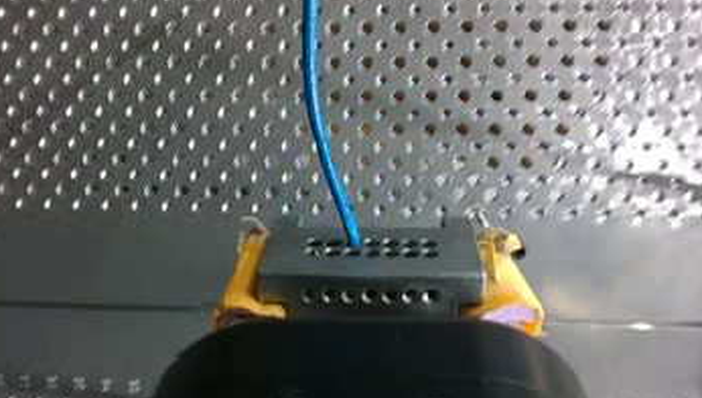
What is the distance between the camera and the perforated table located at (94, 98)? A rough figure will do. 42 cm
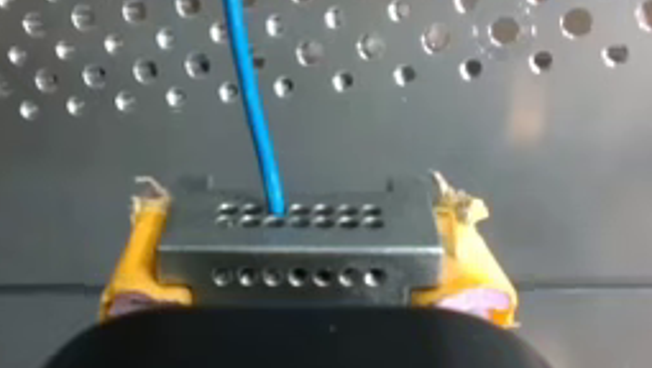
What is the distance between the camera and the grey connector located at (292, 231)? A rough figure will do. 12 cm
